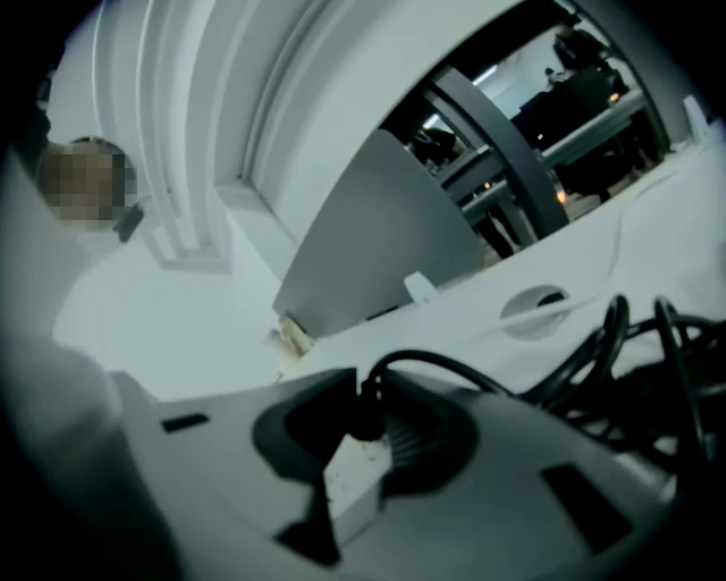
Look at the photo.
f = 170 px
- The point at [216, 283] closer than the point at [458, 327]?
Options: No | Yes
- No
- Estimate depth: the point at [488, 328].
Options: 3 inches | 12 inches | 6 inches | 1 inch
- 6 inches
- How far do you reckon the point at [225, 362] is from the point at [458, 327]?
Options: 60 inches | 39 inches
- 60 inches
- Is the camera closer to the point at [225, 362] than to the point at [317, 362]?
Options: Yes | No
- No
- At what distance from the camera does the point at [393, 160] appear?
Options: 8 inches | 5 inches | 4 inches | 11 inches
- 8 inches
- Does the point at [272, 365] lie beyond 90 inches of the camera?
Options: Yes | No
- No
- If you measured straight from the point at [272, 365] to the point at [488, 328] with a ruler, what would you get?
Options: 58 inches | 178 inches | 33 inches | 102 inches
- 58 inches
